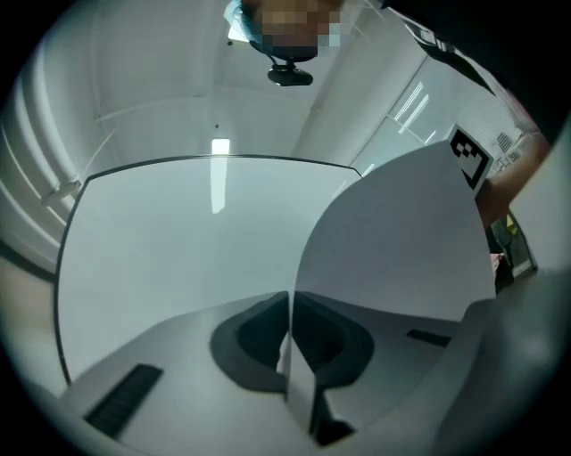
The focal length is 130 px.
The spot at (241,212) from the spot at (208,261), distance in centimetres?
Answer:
About 11.8 centimeters.
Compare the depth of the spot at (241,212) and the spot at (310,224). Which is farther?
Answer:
The spot at (310,224).
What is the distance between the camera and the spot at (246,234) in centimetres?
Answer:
About 25.4 centimeters.
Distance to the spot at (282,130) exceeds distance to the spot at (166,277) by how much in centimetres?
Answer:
About 174.4 centimeters.
